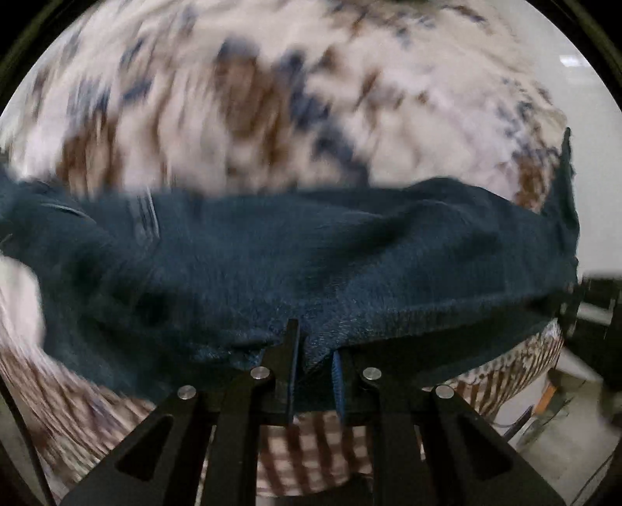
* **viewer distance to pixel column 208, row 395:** 2.7 in
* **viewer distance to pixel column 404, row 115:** 7.5 in
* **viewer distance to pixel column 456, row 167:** 7.9 in
